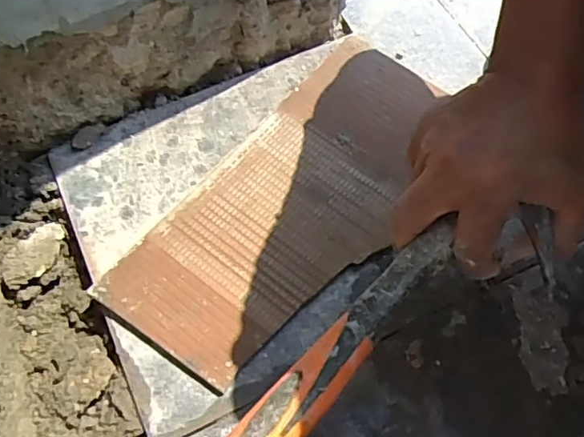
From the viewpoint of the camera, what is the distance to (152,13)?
16.77 inches

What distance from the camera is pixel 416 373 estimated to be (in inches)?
16.05

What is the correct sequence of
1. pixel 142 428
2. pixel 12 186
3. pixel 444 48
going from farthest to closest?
pixel 444 48
pixel 12 186
pixel 142 428

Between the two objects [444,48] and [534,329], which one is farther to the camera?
[444,48]

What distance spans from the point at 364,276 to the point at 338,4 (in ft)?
0.835

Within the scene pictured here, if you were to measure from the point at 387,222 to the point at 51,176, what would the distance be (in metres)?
0.272

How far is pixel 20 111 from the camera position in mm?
438

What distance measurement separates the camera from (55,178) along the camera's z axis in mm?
462

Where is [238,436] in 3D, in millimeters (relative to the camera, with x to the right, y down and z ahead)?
(-29, 118, 317)

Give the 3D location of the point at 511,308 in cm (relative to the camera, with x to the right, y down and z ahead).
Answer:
(16.3, 6.7, 43.4)

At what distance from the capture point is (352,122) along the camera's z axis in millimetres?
495

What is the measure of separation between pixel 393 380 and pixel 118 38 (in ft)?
1.048

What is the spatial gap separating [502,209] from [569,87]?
0.262ft

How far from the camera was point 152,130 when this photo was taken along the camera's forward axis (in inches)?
19.20

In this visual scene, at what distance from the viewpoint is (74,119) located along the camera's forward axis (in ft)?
1.547

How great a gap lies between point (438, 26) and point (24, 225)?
0.421m

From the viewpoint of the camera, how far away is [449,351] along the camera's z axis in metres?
0.417

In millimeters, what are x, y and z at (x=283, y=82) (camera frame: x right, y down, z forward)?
(-8, -124, 523)

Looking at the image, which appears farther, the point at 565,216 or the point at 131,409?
the point at 131,409

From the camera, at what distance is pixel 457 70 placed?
1.771 feet

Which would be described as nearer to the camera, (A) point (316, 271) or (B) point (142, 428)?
(B) point (142, 428)

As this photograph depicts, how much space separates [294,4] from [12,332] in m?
0.348

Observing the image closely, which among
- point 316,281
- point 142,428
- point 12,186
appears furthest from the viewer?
point 12,186
